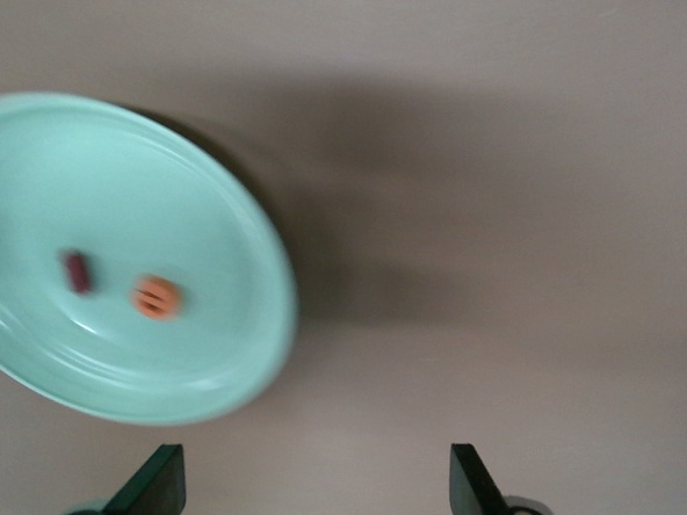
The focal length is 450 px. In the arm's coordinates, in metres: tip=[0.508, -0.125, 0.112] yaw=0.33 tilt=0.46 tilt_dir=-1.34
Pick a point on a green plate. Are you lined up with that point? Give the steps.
Green plate: at (234, 383)
Going straight down, the gripper lands at: (337, 284)
Error right in the image ~ -0.065 m
Error up in the image ~ -0.058 m
Image right, in the arm's axes = (cos(yaw), sin(yaw)) = (cos(0.33), sin(0.33)) = (0.946, 0.324)
Image up, in the arm's axes = (-sin(yaw), cos(yaw)) = (-0.324, 0.946)
Move = error right * image right + error up * image up = -0.065 * (0.946, 0.324) + (-0.058) * (-0.324, 0.946) = (-0.043, -0.076) m
New position = tip + move = (0.508, -0.125) + (-0.043, -0.076) = (0.465, -0.201) m
Length of the move = sqrt((-0.043)**2 + (-0.076)**2) = 0.087 m
Lined up (within 0.02 m)? 0.087 >= 0.02, so no
